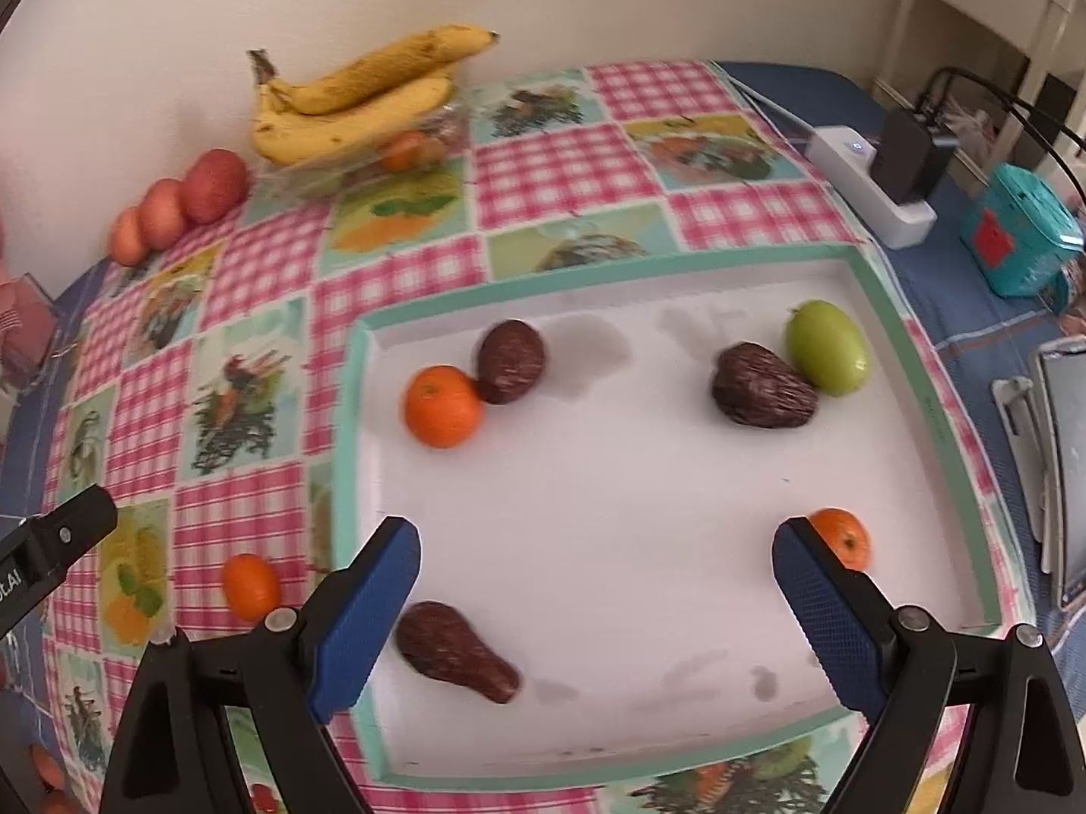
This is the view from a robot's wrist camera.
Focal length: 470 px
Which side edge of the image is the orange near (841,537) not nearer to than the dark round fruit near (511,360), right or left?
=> left
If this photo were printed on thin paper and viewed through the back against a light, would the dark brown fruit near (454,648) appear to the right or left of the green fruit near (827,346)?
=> right
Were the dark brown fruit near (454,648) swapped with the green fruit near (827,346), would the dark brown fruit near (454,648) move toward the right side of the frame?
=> yes
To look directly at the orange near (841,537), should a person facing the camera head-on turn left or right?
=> left
